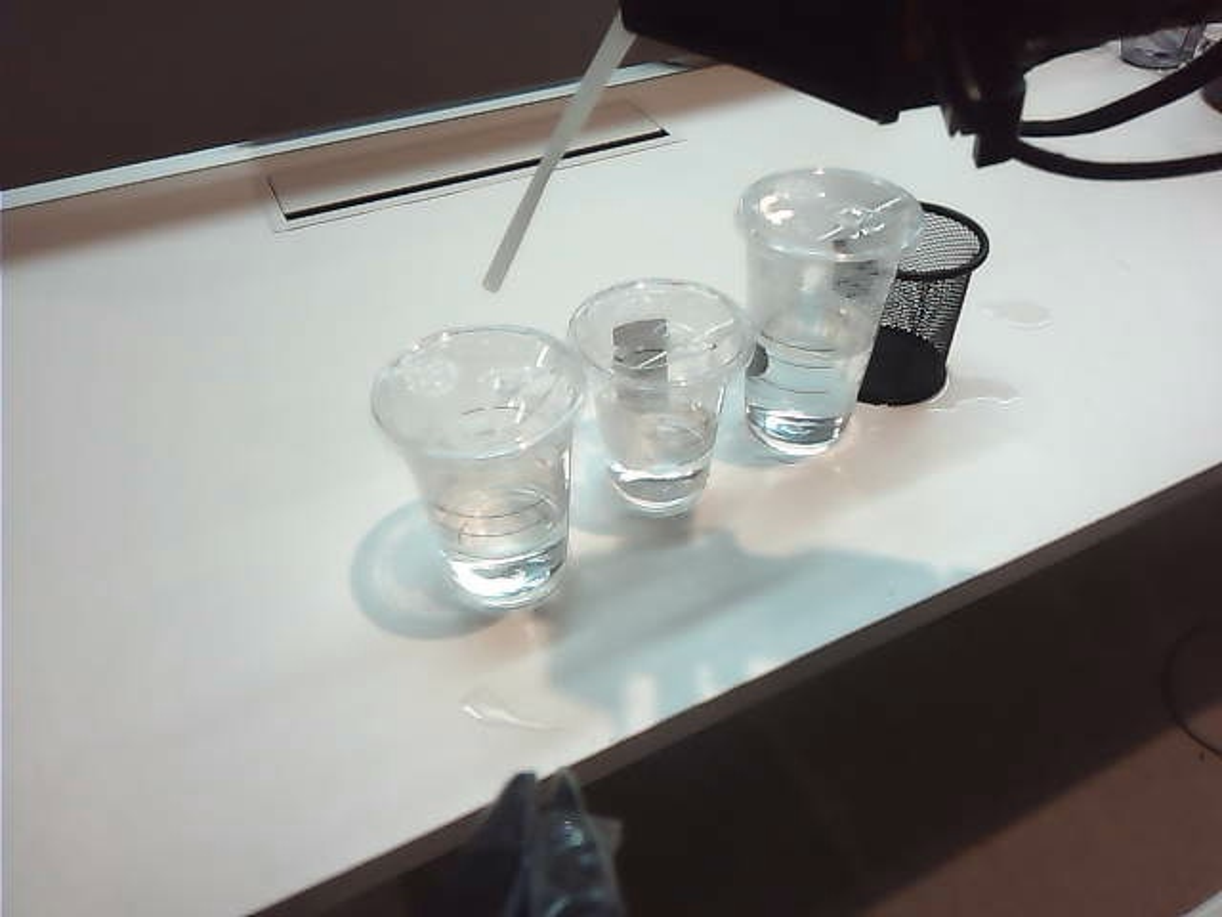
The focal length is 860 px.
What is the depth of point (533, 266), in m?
0.691
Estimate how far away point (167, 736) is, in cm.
40.0
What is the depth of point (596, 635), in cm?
43.7
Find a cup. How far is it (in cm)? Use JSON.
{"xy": [478, 405], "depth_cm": 38.2}
